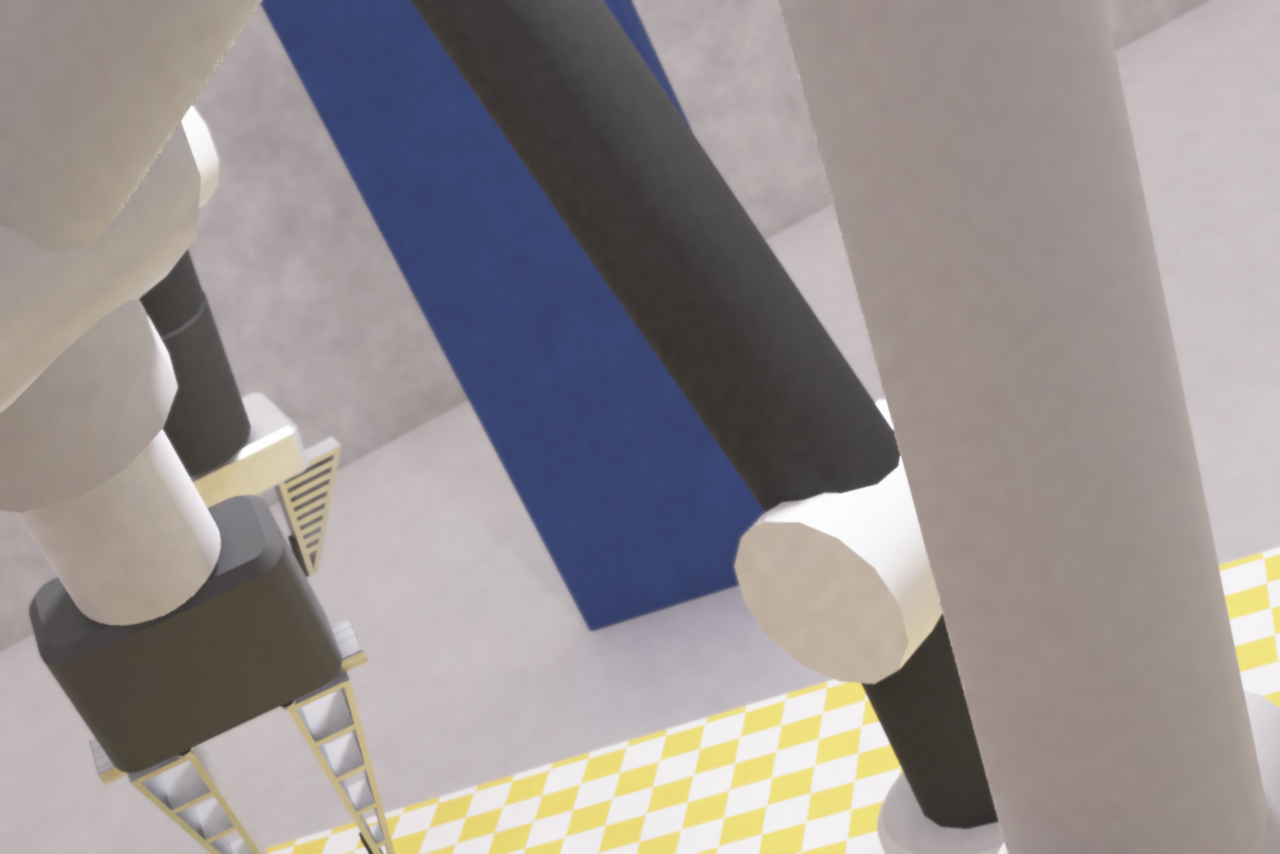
Estimate how far from the lens pixel [1034, 808] is.
A) 0.23m
B) 0.60m
C) 0.37m
=> B) 0.60m
How far into the scene is pixel [841, 689], counting from the camera?
A) 0.53m
B) 2.37m
C) 1.12m
=> C) 1.12m
Of pixel [589, 197] and pixel [81, 489], which sits deeper in the scene?
A) pixel [589, 197]
B) pixel [81, 489]
=> A) pixel [589, 197]
